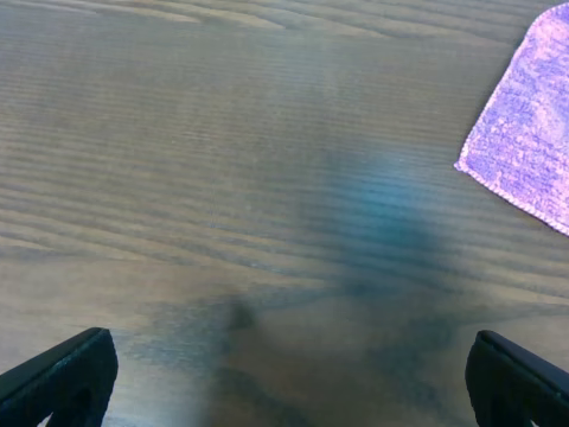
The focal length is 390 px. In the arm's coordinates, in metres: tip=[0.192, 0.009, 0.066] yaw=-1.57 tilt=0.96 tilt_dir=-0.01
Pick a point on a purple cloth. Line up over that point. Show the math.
Purple cloth: pixel (563, 150)
Spot straight below the gripper: (282, 381)
Error right in the picture: about 0.159 m
Error up in the picture: about 0.122 m
Picture right, in the arm's axes = (cos(yaw), sin(yaw)) = (cos(-1.57), sin(-1.57)) = (0.001, -1.000)
Picture up, in the arm's axes = (-sin(yaw), cos(yaw)) = (1.000, 0.001)
Move = error right * picture right + error up * picture up = 0.159 * (0.001, -1.000) + 0.122 * (1.000, 0.001) = (0.122, -0.159) m
Goal = tip + move = (0.192, 0.009) + (0.122, -0.159) = (0.314, -0.150) m
Length of the move = sqrt(0.122^2 + (-0.159)^2) = 0.200 m
Lined up before the move (within 0.02 m)? 0.200 >= 0.02, so no
